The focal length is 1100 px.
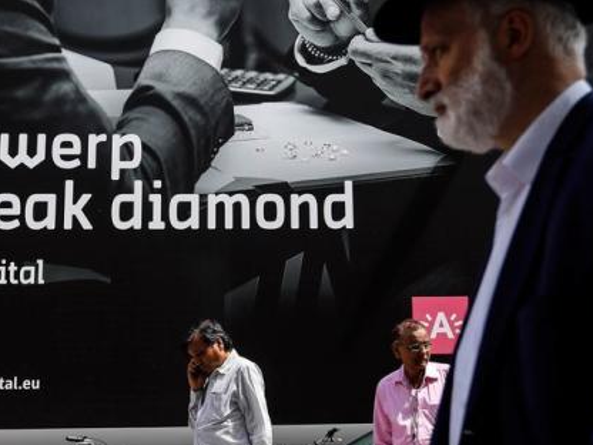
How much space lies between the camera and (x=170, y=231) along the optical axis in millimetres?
10898

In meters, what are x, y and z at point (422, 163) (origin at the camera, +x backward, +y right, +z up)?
(-11.33, 1.30, 0.61)

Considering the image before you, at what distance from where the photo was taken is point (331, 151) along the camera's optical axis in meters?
11.3

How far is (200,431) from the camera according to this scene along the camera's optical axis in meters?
6.18

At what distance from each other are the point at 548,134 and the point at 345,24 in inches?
395

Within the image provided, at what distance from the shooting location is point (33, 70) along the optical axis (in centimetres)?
1115

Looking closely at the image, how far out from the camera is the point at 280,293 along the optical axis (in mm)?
10872

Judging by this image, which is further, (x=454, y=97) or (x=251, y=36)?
(x=251, y=36)

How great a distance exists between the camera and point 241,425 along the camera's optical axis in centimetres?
617

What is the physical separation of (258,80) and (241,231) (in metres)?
1.62

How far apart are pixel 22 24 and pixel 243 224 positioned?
10.1 ft

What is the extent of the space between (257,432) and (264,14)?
6423 millimetres

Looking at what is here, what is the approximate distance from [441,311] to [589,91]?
30.6 ft

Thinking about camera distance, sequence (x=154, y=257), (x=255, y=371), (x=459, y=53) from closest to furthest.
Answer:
(x=459, y=53)
(x=255, y=371)
(x=154, y=257)

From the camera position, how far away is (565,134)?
1.67m

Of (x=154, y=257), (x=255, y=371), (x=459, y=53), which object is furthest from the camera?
(x=154, y=257)

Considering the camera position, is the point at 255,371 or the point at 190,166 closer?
the point at 255,371

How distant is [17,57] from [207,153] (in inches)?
85.9

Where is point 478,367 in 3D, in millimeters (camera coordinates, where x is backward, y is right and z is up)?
(-1601, 264, -210)

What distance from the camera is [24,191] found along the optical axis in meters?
10.8

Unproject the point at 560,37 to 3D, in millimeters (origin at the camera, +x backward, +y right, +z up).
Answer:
(-1803, 431, 301)

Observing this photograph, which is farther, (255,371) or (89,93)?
(89,93)

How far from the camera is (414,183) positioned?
443 inches
